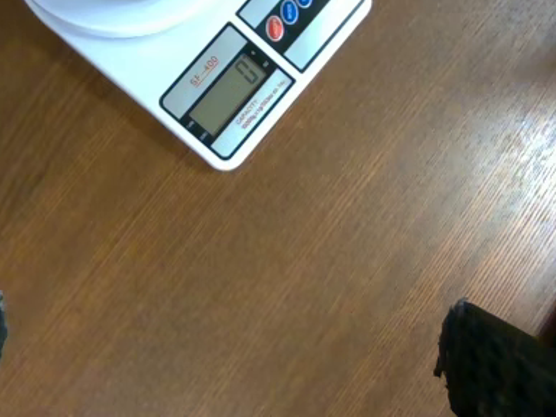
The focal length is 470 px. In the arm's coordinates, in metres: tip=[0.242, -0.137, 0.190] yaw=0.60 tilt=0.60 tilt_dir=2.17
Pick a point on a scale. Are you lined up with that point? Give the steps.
Scale: at (215, 48)
Where the gripper would land if it went straight down: (226, 257)
Offset right in the image ≈ -0.009 m
Offset up in the image ≈ 0.127 m
Image right, in the arm's axes = (cos(yaw), sin(yaw)) = (cos(0.60), sin(0.60)) = (0.825, 0.565)
Image up, in the arm's axes = (-sin(yaw), cos(yaw)) = (-0.565, 0.825)
Move = offset right × image right + offset up × image up = -0.009 × (0.825, 0.565) + 0.127 × (-0.565, 0.825) = (-0.079, 0.100) m
Goal = tip + move = (0.242, -0.137) + (-0.079, 0.100) = (0.163, -0.037) m
Distance to move = √((-0.079)² + 0.100²) = 0.127 m
Lined up (within 0.02 m)? 0.127 ≥ 0.02, so no
